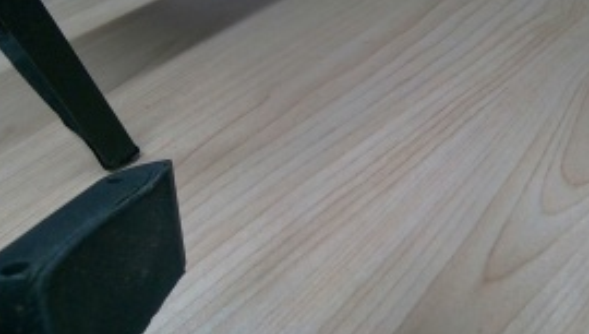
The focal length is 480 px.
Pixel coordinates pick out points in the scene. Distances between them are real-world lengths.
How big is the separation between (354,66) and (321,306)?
6.67 inches

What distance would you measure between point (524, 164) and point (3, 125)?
1.089 ft

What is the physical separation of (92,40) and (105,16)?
0.048m

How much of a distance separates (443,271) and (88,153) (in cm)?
21.8

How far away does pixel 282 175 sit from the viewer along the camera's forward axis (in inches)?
9.57

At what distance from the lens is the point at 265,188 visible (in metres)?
0.239

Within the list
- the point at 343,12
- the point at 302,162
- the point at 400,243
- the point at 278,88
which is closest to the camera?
the point at 400,243

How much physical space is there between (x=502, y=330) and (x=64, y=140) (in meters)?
0.274

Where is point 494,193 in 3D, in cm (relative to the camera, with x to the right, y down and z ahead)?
(8.9, 1.2, 20.1)

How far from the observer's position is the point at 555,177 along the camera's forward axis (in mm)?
198

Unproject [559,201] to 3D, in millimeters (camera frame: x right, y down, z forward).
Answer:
(113, 15, 189)

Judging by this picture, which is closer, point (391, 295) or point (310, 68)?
point (391, 295)

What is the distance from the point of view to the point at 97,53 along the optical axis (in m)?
0.404

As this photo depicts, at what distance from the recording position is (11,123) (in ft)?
1.133

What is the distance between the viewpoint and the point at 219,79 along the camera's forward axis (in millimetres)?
329

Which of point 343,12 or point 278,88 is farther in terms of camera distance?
point 343,12

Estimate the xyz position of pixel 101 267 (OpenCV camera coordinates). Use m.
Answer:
(-0.027, 0.014, 0.073)

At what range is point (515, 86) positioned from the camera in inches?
9.88

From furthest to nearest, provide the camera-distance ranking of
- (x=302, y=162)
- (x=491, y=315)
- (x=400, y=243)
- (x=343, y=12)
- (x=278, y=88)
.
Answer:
(x=343, y=12) > (x=278, y=88) > (x=302, y=162) > (x=400, y=243) > (x=491, y=315)

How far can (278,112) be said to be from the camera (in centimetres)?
28.4

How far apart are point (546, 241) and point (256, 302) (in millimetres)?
118

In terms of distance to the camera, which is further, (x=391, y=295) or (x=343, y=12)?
(x=343, y=12)

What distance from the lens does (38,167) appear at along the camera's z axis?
299mm
